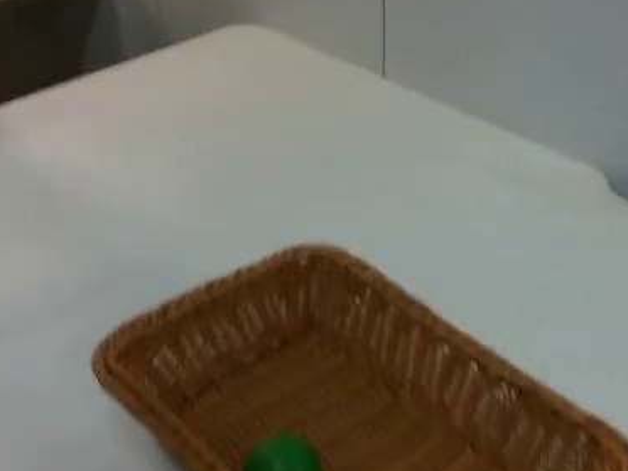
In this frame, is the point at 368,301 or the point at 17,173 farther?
the point at 17,173

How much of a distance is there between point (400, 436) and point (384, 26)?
54.5 cm

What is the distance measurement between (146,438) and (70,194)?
0.316 m

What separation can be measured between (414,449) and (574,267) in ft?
0.818

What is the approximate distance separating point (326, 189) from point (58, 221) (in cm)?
22.3

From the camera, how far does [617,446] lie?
0.538 m

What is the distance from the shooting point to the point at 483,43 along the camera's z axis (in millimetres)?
965

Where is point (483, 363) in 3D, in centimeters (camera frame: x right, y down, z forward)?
(10.1, 7.6, 60.4)

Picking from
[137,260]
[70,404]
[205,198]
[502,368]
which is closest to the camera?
[502,368]

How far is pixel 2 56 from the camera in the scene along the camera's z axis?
1.595m

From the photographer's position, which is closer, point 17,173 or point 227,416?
point 227,416

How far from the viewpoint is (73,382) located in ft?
2.267

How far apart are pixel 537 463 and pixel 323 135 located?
0.477 meters

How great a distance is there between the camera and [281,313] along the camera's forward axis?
2.300ft

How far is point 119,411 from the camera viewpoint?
0.666 metres

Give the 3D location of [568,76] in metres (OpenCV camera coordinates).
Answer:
(0.224, -0.140, 0.908)

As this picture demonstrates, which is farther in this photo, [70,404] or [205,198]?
[205,198]

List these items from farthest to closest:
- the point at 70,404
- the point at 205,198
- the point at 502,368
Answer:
1. the point at 205,198
2. the point at 70,404
3. the point at 502,368

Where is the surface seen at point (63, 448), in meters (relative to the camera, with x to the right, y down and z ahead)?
(-0.153, 0.131, 0.640)

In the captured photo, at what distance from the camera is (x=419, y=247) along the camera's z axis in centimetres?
81.8

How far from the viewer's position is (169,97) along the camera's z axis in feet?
3.458

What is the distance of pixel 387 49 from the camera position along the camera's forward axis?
1064 mm

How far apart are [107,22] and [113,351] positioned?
921 mm
